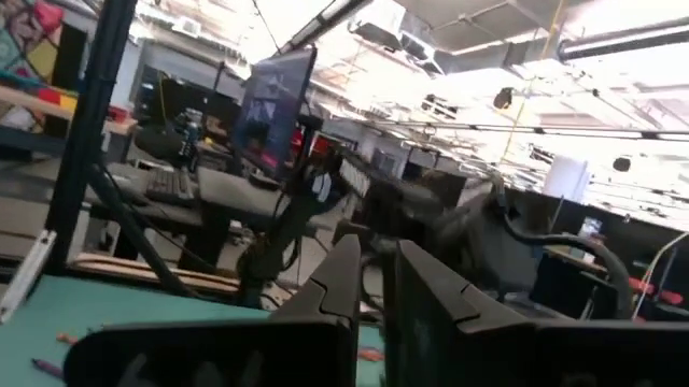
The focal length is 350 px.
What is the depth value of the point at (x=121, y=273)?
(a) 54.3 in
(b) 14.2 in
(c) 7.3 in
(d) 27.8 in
(d)

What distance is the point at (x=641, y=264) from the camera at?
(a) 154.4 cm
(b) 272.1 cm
(b)

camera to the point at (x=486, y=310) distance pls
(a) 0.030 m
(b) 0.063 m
(b)

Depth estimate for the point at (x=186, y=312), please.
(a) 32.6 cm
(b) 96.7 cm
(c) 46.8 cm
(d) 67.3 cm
(d)

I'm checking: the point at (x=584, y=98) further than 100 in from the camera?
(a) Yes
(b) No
(a)

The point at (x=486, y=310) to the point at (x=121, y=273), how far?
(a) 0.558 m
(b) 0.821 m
(b)

